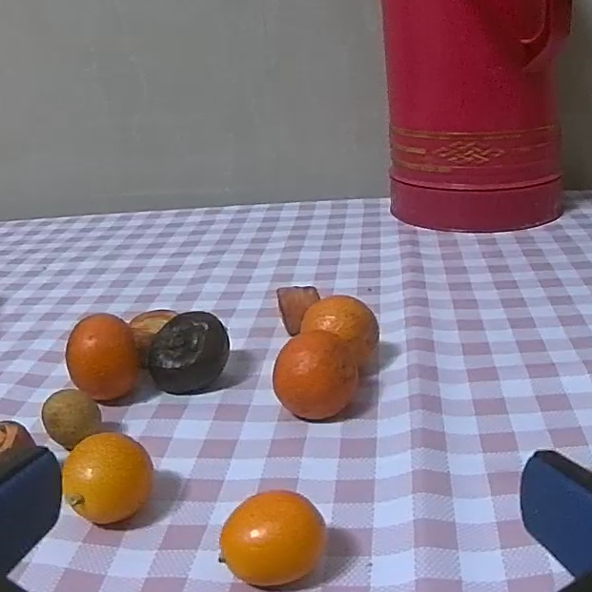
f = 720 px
> Not the length, the width: how wide is the dark round fruit at x=190, y=353?
Around 38 millimetres.
> Of the small brownish fruit at x=71, y=418 and the tall red thermos, which is a longer way from the camera?
The tall red thermos.
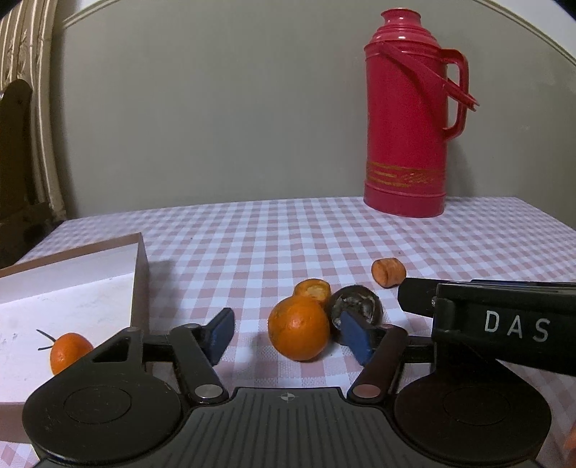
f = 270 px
> Not the length, the width: how wide is the whole orange?
Around 37 millimetres.
> Of the whole orange and the white box, which is a longer way from the camera?
The white box.
